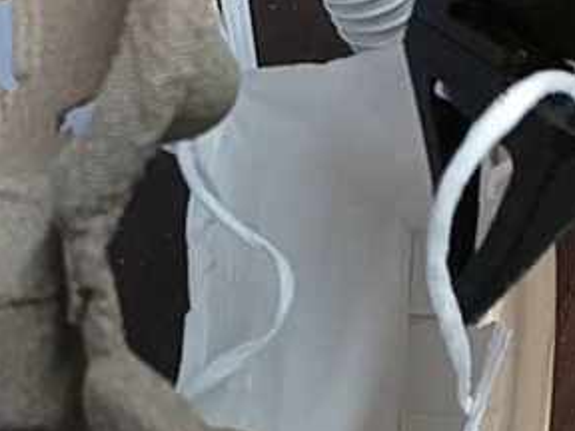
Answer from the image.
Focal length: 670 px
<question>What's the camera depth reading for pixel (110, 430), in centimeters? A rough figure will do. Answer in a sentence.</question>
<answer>The camera sees pixel (110, 430) at a depth of 6 cm.</answer>
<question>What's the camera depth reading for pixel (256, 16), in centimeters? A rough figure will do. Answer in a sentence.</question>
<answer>The camera sees pixel (256, 16) at a depth of 86 cm.</answer>
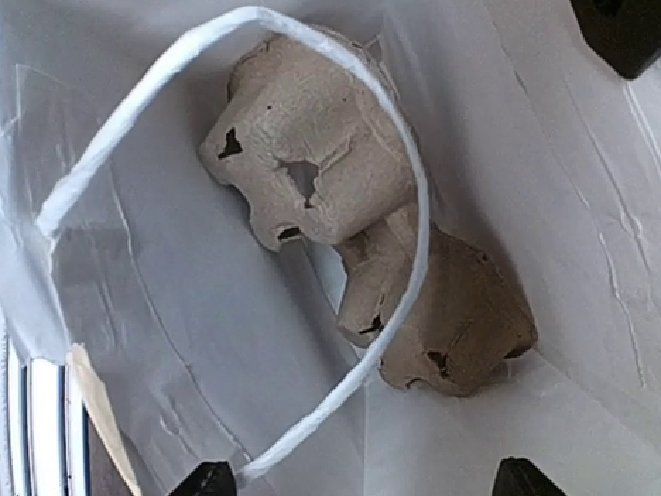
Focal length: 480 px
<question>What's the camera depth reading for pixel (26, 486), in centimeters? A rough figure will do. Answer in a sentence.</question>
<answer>The camera sees pixel (26, 486) at a depth of 27 cm.</answer>
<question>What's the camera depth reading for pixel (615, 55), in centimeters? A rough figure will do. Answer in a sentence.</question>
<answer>The camera sees pixel (615, 55) at a depth of 7 cm.</answer>
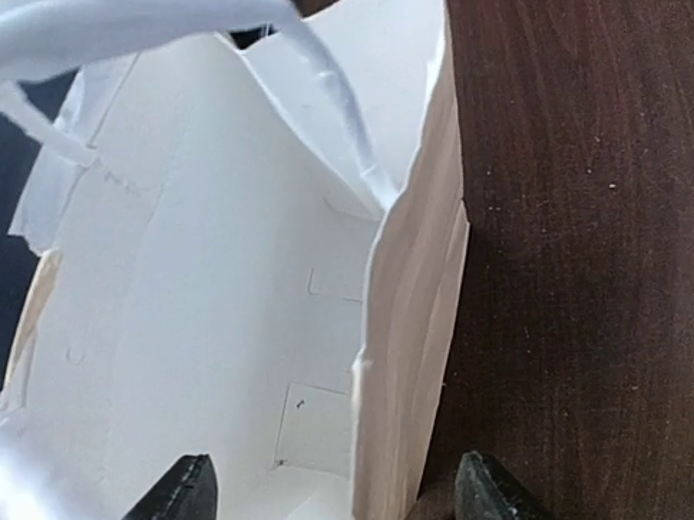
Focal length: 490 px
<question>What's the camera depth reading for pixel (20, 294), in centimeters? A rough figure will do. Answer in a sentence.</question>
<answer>The camera sees pixel (20, 294) at a depth of 43 cm.</answer>
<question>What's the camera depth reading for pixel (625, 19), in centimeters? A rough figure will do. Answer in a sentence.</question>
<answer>The camera sees pixel (625, 19) at a depth of 35 cm.</answer>
